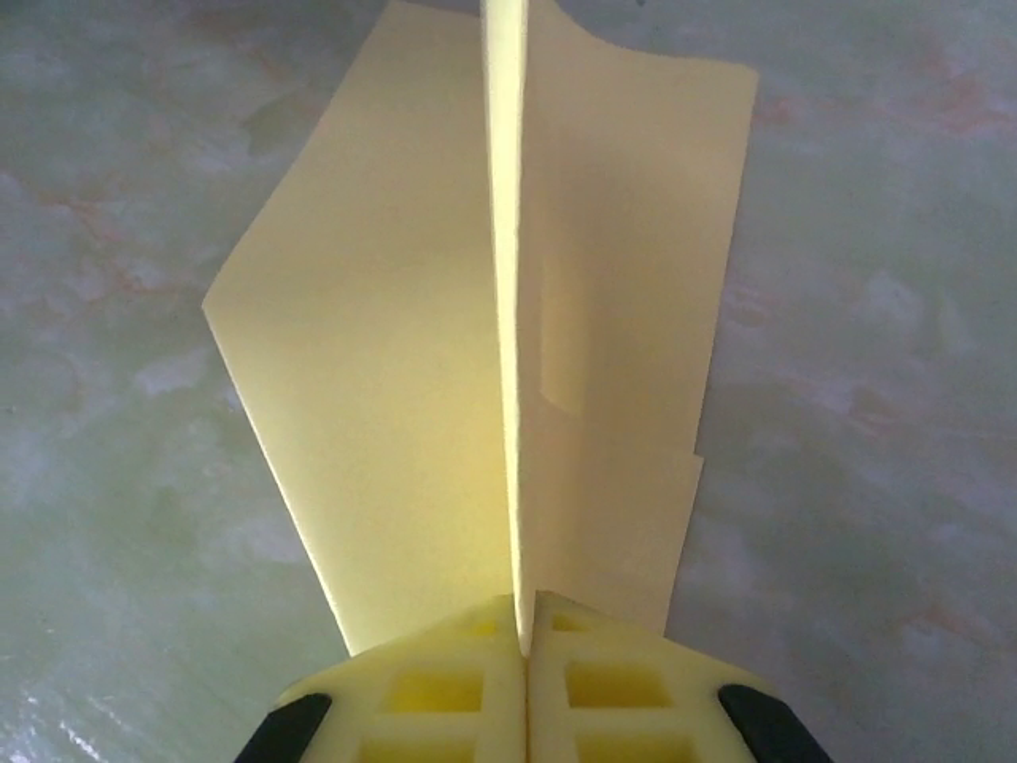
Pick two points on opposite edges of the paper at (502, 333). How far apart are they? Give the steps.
Physical size: about 10.1 cm
Edges: (210, 292), (707, 363)
Size in pixels = sqrt((707 - 210)^2 + (363 - 292)^2) = 502 px
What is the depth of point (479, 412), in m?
0.12
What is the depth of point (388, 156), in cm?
14.0
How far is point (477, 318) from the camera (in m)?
0.12
